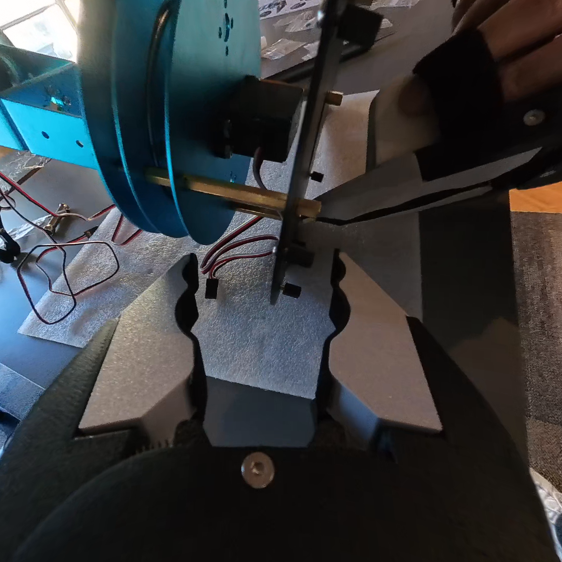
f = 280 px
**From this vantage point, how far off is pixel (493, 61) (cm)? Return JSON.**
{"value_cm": 11}

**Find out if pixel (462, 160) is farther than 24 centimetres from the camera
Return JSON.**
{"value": false}

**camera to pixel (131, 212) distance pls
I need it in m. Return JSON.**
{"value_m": 0.11}

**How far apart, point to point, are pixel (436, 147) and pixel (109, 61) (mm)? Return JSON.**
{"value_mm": 124}

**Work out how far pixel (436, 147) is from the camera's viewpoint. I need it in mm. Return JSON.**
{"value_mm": 119}

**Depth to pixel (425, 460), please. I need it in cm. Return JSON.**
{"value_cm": 6}

